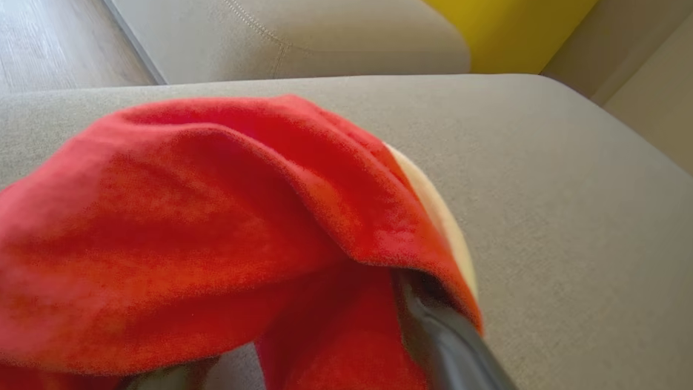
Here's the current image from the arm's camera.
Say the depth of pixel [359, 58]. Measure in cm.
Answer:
54.6cm
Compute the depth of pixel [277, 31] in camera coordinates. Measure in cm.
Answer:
47.9cm
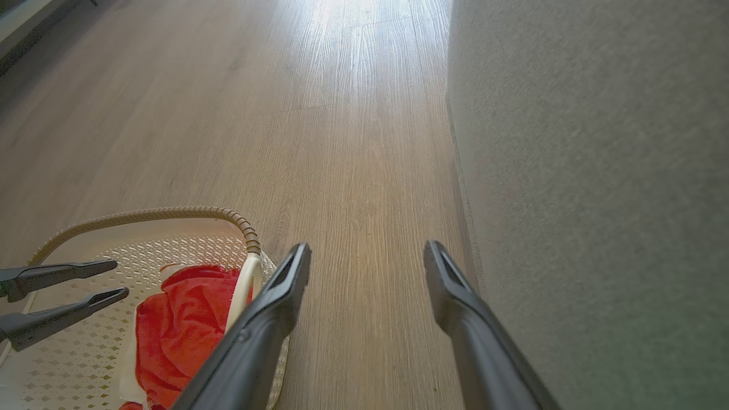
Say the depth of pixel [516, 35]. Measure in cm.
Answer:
16.5cm
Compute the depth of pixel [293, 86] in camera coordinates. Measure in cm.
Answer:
61.5cm
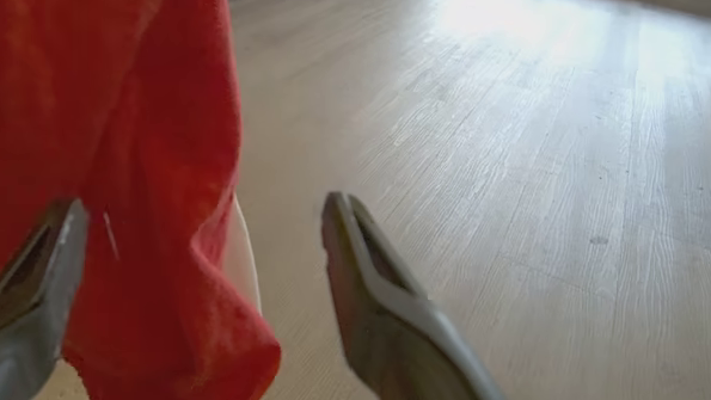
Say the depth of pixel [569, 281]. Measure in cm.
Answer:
104.6cm
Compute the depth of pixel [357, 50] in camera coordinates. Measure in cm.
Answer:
176.5cm
